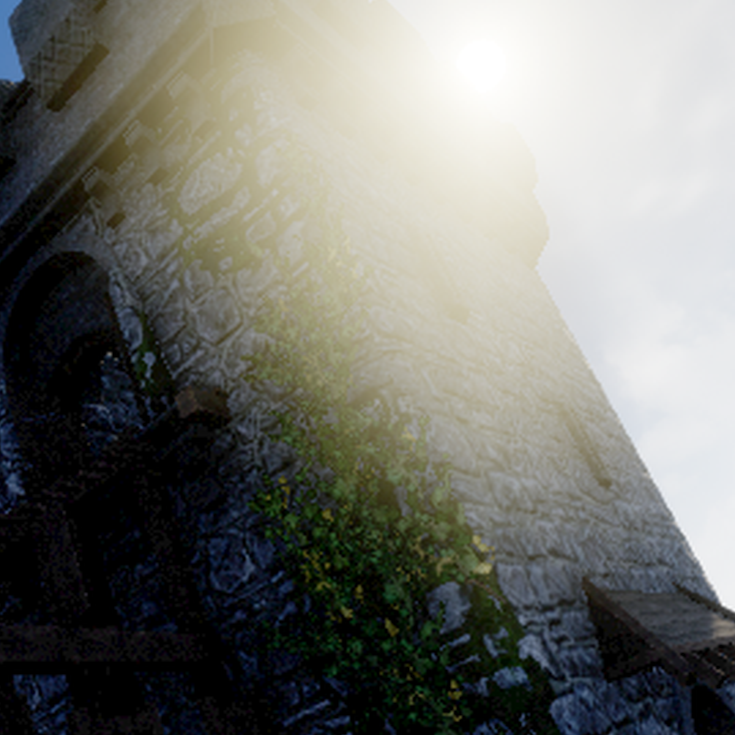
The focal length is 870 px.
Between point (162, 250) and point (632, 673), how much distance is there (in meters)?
8.36

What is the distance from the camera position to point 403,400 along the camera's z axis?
400 inches

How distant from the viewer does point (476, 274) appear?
1567cm

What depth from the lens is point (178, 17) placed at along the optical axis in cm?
1268

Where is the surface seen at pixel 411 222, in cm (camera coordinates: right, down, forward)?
(59, -219, 1417)

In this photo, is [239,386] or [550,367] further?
[550,367]

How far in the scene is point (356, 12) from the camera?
49.7ft

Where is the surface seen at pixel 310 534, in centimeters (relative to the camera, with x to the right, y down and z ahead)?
(-72, 201, 1032)

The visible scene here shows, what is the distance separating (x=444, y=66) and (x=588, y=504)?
10.1m

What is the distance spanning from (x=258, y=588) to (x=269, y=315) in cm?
349

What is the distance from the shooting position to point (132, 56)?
43.0 feet

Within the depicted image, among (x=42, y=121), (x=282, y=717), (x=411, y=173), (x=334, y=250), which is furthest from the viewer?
(x=411, y=173)

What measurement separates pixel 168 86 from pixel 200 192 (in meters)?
1.60

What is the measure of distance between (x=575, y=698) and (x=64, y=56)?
11.5 meters

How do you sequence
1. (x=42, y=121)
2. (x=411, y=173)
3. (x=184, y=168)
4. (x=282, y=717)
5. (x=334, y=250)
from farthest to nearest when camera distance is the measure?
(x=411, y=173), (x=42, y=121), (x=184, y=168), (x=334, y=250), (x=282, y=717)

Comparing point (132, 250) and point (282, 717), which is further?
point (132, 250)

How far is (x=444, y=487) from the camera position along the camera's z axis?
9.50 m

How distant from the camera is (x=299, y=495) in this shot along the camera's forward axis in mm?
10518

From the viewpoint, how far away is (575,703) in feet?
29.4

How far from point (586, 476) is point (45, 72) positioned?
10.5 meters

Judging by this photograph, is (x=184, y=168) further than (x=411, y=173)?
No

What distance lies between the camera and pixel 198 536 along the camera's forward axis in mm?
11272

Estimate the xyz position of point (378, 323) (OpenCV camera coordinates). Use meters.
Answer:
(0.07, -0.49, 10.74)
